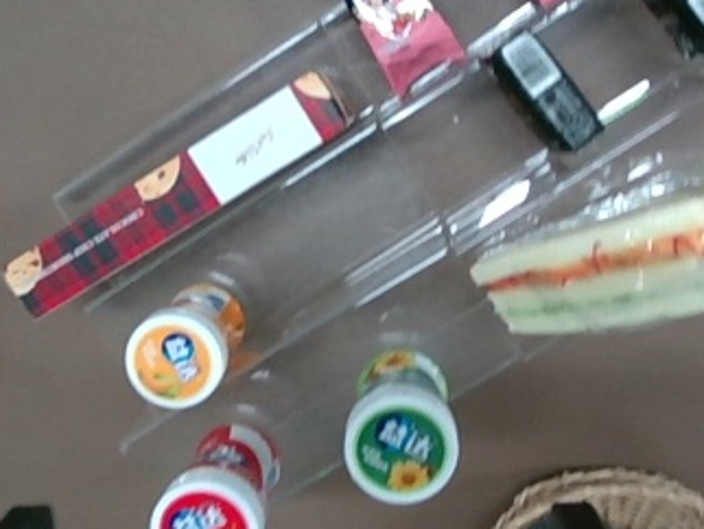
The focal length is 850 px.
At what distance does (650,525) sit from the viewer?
60.9cm

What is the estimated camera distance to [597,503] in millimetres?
602

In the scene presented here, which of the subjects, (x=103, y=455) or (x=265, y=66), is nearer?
(x=265, y=66)

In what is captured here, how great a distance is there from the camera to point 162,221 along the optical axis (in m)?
0.517

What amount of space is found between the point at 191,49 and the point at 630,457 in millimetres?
446

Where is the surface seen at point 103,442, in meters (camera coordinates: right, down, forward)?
(-0.194, 0.139, 0.667)

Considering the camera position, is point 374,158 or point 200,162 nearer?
point 200,162

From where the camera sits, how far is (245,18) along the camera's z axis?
60.0 cm

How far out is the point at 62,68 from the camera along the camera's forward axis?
617mm

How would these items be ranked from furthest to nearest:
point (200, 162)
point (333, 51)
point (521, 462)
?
1. point (521, 462)
2. point (333, 51)
3. point (200, 162)

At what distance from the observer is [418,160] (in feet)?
1.989

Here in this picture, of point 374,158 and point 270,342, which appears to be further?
point 374,158

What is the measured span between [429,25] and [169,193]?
0.637ft

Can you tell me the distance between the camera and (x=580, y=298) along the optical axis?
1.368 ft

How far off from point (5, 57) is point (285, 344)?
0.311 meters

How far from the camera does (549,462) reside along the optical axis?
2.110 feet

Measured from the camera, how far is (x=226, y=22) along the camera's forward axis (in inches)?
23.67

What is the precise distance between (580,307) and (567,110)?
11.1 cm

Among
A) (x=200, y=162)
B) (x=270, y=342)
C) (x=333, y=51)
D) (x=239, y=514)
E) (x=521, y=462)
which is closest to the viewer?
(x=239, y=514)

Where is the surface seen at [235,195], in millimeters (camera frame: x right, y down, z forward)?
(-71, -42, 511)

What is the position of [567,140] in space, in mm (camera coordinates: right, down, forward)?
(119, -68, 459)

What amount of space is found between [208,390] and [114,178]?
22.8cm

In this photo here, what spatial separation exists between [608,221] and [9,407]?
493mm
